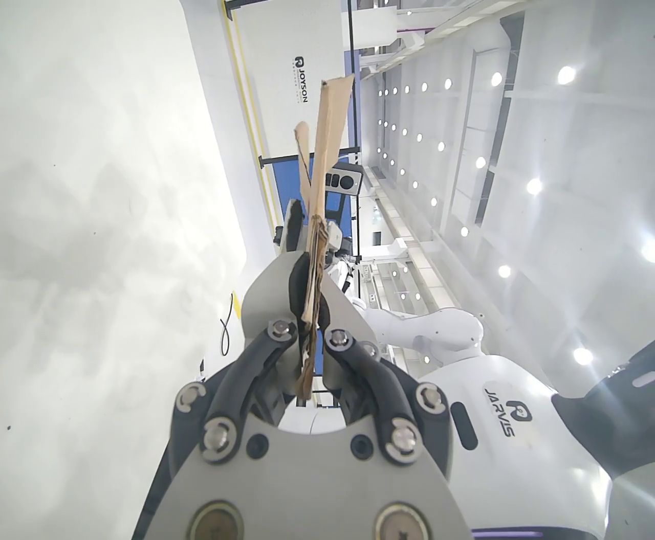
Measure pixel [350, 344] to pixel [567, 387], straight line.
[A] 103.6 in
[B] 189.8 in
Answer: B
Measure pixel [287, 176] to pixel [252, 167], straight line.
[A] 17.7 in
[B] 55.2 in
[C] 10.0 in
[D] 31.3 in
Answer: A
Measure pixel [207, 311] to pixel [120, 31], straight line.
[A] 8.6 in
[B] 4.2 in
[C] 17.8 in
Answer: C
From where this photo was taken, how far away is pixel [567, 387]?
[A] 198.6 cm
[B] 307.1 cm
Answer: B
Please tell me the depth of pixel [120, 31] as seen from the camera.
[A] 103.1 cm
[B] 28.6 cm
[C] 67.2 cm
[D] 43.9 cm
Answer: B
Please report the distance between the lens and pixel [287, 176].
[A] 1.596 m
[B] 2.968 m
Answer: B
